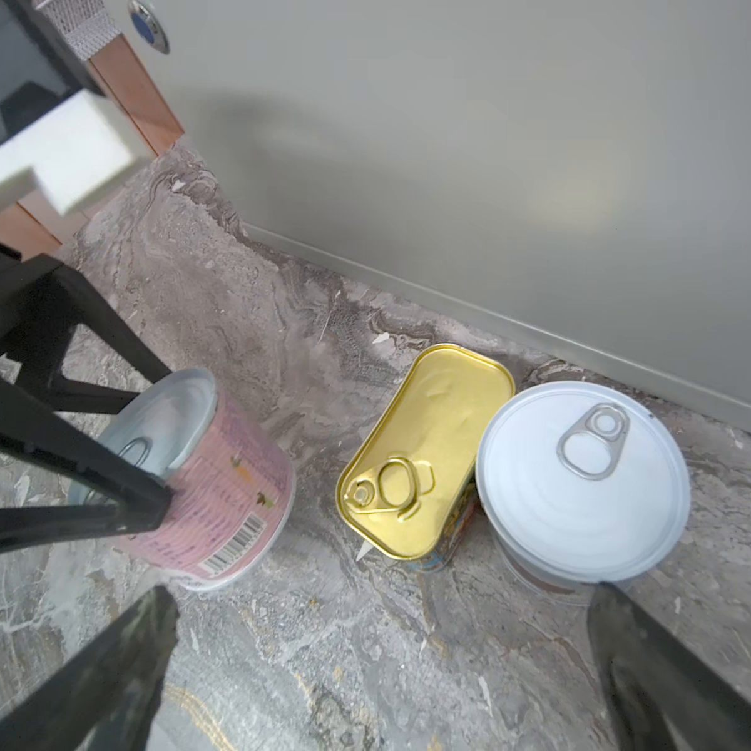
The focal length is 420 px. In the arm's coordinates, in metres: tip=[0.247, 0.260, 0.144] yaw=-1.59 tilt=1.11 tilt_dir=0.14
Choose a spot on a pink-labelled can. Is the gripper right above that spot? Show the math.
Pink-labelled can: at (183, 431)
Spot straight below the gripper: (458, 647)
Offset right in the picture ~ -0.085 m
Offset up in the picture ~ 0.065 m
Picture right, in the arm's axes = (cos(yaw), sin(yaw)) = (cos(-1.59), sin(-1.59)) = (-0.019, -1.000)
Picture up, in the arm's axes = (-sin(yaw), cos(yaw)) = (1.000, -0.019)
Move = offset right * picture right + offset up * picture up = -0.085 * (-0.019, -1.000) + 0.065 * (1.000, -0.019) = (0.067, 0.084) m
Goal = tip + move = (0.247, 0.260) + (0.067, 0.084) = (0.314, 0.344) m
Distance to move = sqrt(0.067**2 + 0.084**2) = 0.107 m
Lined up (within 0.02 m)? 0.107 >= 0.02, so no
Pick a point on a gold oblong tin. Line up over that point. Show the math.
Gold oblong tin: at (400, 486)
Spot straight below the gripper: (458, 647)
Offset right in the picture ~ -0.013 m
Offset up in the picture ~ 0.058 m
Picture right, in the arm's axes = (cos(yaw), sin(yaw)) = (cos(-1.59), sin(-1.59)) = (-0.019, -1.000)
Picture up, in the arm's axes = (-sin(yaw), cos(yaw)) = (1.000, -0.019)
Move = offset right * picture right + offset up * picture up = -0.013 * (-0.019, -1.000) + 0.058 * (1.000, -0.019) = (0.058, 0.012) m
Goal = tip + move = (0.247, 0.260) + (0.058, 0.012) = (0.305, 0.272) m
Distance to move = sqrt(0.058**2 + 0.012**2) = 0.059 m
Lined up already (within 0.02 m)? 0.059 >= 0.02, so no
